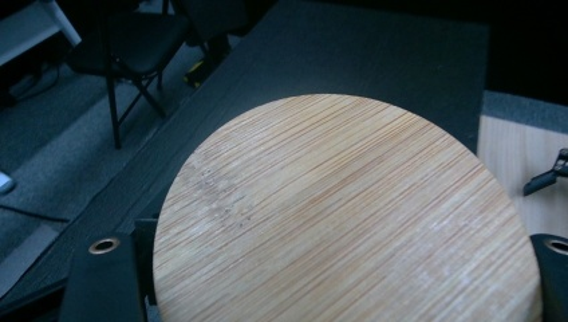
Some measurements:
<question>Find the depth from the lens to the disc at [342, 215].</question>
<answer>2.7 in</answer>
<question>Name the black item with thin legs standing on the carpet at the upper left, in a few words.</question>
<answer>A black folding chair</answer>
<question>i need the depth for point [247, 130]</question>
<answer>3.3 in</answer>
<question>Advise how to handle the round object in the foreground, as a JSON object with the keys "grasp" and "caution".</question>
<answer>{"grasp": "hold it by opposite sides of its rim", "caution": "grip firmly enough that the smooth edge doesn't slip, and keep it steady while moving"}</answer>
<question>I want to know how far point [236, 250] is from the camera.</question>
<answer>2.6 in</answer>
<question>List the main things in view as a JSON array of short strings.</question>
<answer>["round wooden board", "black gripper fingers", "dark table surface", "black chair", "grey carpet", "dark cable"]</answer>
